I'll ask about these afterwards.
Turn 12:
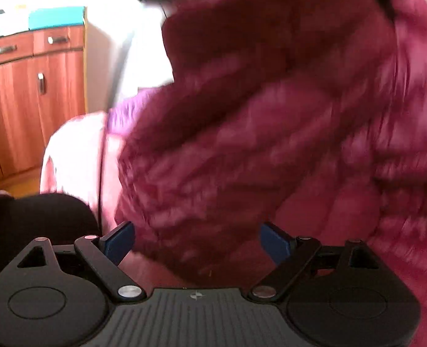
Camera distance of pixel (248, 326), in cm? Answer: That's 4.5 centimeters.
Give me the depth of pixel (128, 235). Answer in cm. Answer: Around 11.7 centimeters.
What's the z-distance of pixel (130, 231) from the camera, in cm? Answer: It's 12.0 centimeters away.
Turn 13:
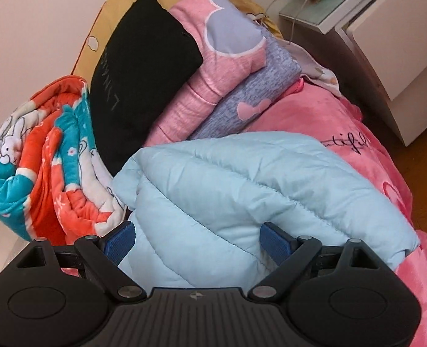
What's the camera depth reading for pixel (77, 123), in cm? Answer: About 55.0 centimeters.
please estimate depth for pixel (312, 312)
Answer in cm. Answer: Close to 4.6 centimeters.
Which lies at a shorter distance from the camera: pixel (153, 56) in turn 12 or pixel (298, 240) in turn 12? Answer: Pixel (298, 240) in turn 12 is nearer.
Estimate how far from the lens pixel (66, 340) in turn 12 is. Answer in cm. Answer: Somewhere near 3.2 centimeters.
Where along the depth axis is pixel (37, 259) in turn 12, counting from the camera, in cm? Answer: 6.8 centimeters, roughly.
